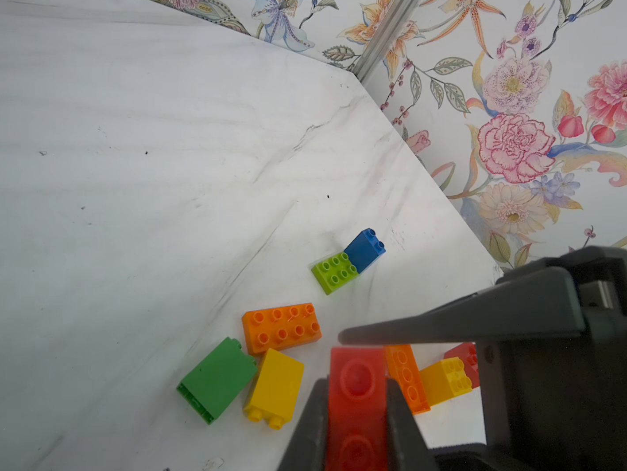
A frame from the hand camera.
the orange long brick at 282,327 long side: 2.5 inches
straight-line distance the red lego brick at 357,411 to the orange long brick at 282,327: 7.3 inches
